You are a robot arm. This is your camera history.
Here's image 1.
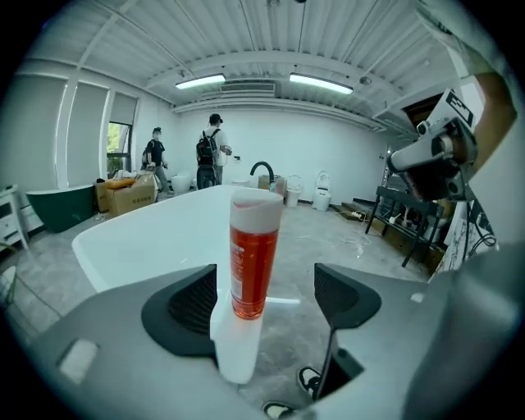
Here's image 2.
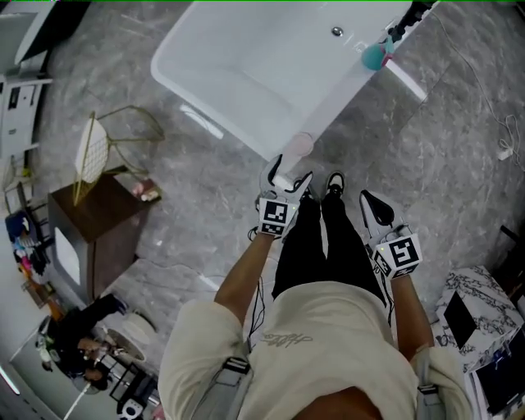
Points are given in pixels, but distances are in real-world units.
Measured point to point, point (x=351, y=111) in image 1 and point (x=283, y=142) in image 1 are 2.11 metres apart.
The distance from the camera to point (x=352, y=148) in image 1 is 2.83 metres.
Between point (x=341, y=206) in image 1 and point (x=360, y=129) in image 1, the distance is 2.33 metres.
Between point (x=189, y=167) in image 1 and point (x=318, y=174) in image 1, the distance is 3.80 metres.
